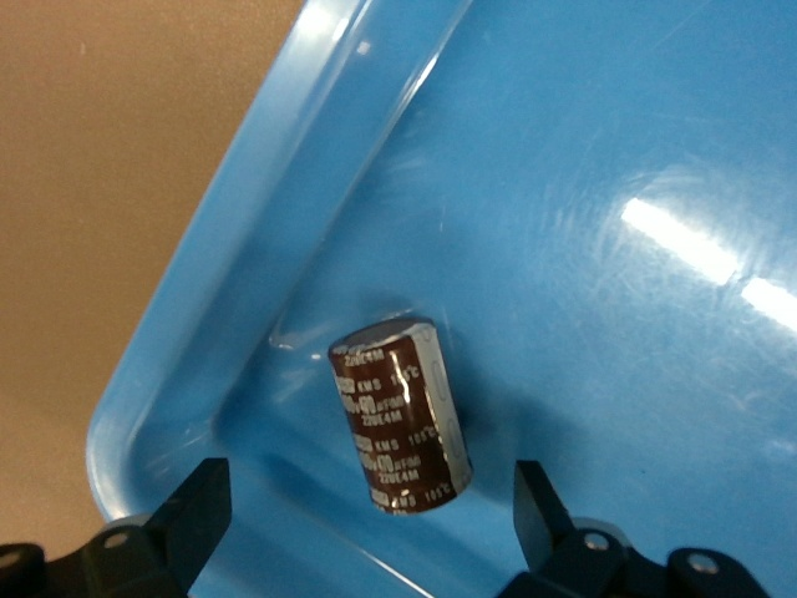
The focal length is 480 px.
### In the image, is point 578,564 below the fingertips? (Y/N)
Y

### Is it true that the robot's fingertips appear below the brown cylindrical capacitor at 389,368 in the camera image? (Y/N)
Y

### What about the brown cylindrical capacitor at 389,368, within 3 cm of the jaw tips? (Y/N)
N

